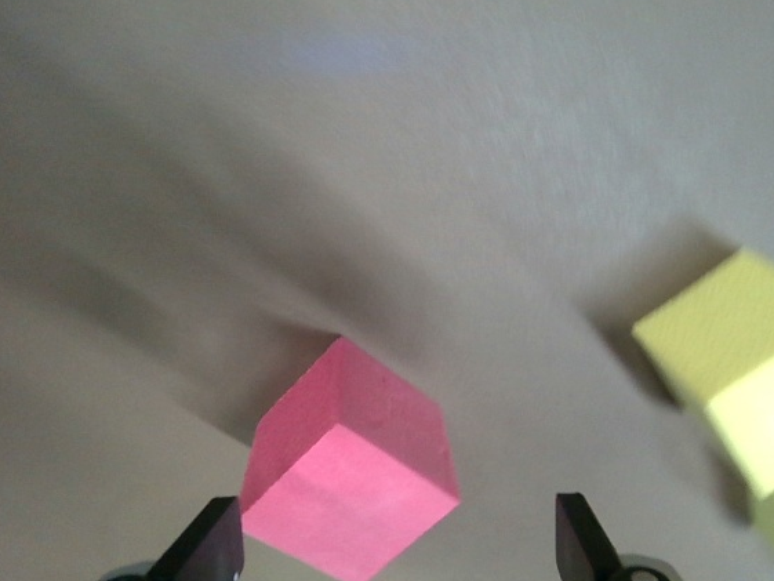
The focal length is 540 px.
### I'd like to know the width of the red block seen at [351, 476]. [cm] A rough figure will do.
8 cm

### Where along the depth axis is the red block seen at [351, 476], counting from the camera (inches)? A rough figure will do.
7 in

